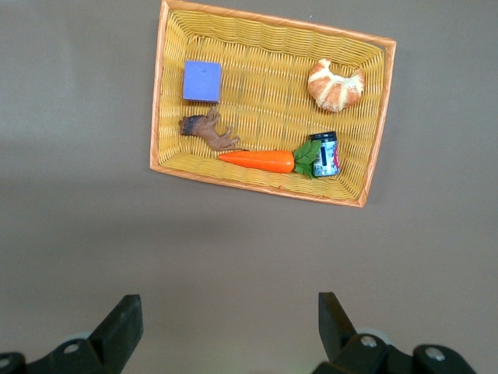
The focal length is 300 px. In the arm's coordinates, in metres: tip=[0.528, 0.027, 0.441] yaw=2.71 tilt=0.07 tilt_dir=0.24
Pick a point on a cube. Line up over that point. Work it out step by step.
Cube: pixel (203, 75)
Going straight down, the gripper lands at: (254, 188)
Error right in the picture ≈ -0.082 m
Error up in the picture ≈ 0.191 m
Picture right, in the arm's axes = (cos(yaw), sin(yaw)) = (cos(2.71), sin(2.71)) = (-0.908, 0.418)
Picture up, in the arm's axes = (-sin(yaw), cos(yaw)) = (-0.418, -0.908)
Move = error right × picture right + error up × picture up = -0.082 × (-0.908, 0.418) + 0.191 × (-0.418, -0.908) = (-0.005, -0.208) m
Target = tip + move = (0.528, 0.027) + (-0.005, -0.208) = (0.523, -0.181) m
Length of the move = √((-0.005)² + (-0.208)²) = 0.208 m
Lined up before the move (within 0.02 m)? 0.208 ≥ 0.02, so no
